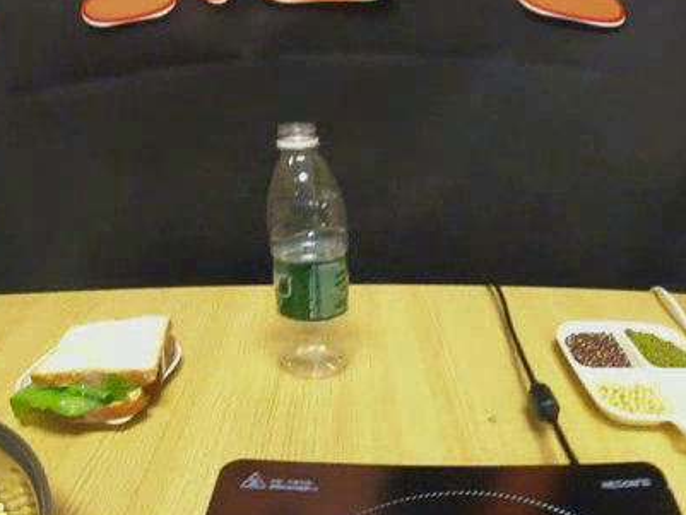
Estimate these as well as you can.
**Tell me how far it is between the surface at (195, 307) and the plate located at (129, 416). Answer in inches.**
About 9.5 inches

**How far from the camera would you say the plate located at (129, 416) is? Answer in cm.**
About 38.6 centimeters

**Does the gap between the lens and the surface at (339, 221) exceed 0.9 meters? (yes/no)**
No

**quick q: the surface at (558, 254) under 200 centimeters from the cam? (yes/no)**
Yes

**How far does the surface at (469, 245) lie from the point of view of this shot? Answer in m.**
About 0.721 meters

